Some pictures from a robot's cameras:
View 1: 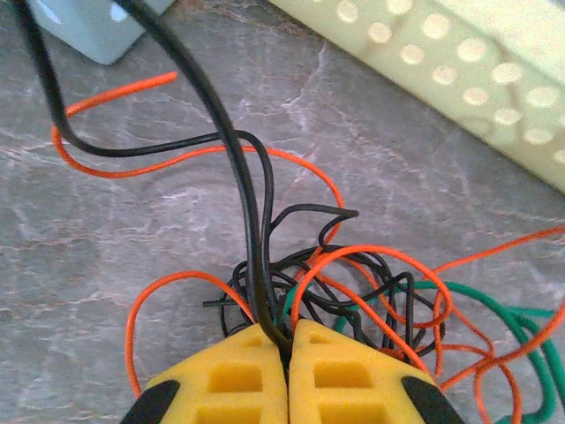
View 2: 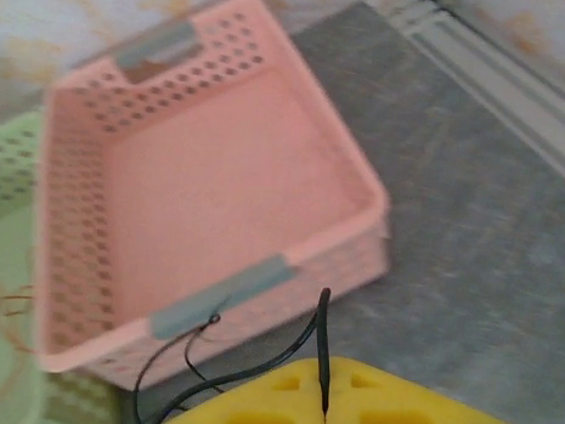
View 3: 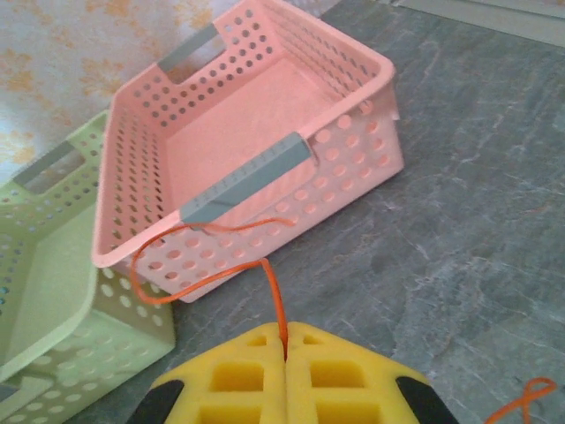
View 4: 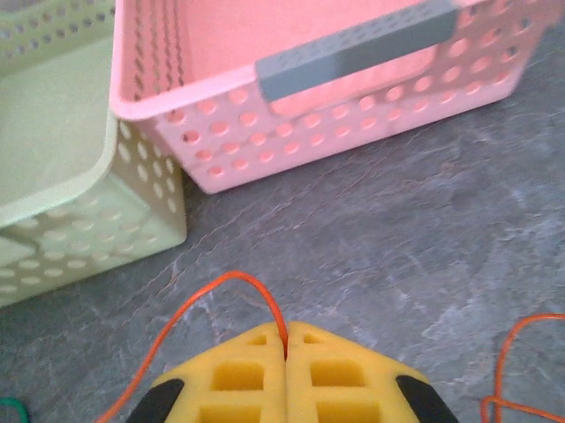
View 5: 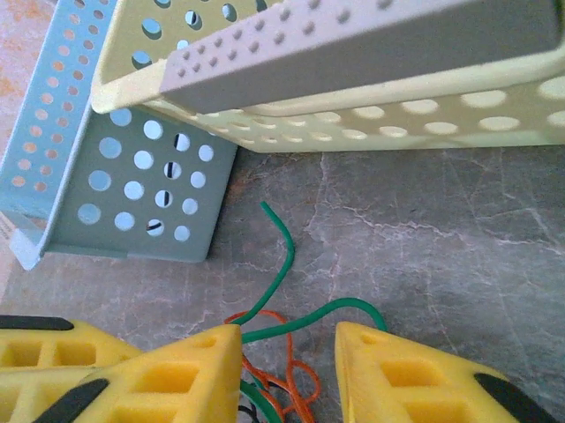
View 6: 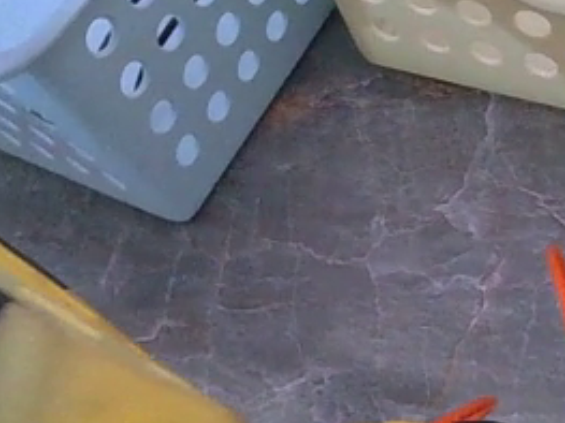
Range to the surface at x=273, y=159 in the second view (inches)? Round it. 16 inches
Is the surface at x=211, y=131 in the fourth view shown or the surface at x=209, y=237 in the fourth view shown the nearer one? the surface at x=211, y=131 in the fourth view shown
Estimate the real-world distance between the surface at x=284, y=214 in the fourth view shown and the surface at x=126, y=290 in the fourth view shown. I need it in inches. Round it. 4 inches
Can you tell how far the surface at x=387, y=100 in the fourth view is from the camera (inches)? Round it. 7 inches
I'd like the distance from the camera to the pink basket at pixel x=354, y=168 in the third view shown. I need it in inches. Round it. 9 inches
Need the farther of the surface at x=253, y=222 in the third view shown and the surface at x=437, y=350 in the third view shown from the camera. the surface at x=253, y=222 in the third view shown
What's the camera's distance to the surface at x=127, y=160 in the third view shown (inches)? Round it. 13 inches
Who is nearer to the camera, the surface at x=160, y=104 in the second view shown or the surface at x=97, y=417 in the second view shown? the surface at x=97, y=417 in the second view shown
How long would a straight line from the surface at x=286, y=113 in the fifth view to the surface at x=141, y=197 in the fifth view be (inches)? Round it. 4 inches
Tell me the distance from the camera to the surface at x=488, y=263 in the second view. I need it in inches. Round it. 12 inches
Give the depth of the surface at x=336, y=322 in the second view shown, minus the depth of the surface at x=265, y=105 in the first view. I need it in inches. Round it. 7 inches
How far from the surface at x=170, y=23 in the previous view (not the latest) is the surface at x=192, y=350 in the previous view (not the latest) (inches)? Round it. 5 inches
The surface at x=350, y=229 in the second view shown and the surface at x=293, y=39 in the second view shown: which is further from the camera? the surface at x=293, y=39 in the second view shown
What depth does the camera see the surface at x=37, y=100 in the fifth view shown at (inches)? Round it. 11 inches
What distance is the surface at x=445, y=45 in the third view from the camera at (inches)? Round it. 12 inches
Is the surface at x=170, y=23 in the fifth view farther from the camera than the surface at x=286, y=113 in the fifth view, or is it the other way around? the surface at x=170, y=23 in the fifth view
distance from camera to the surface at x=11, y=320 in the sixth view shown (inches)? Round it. 3 inches
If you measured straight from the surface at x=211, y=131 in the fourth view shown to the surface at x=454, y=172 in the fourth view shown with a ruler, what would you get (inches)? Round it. 5 inches
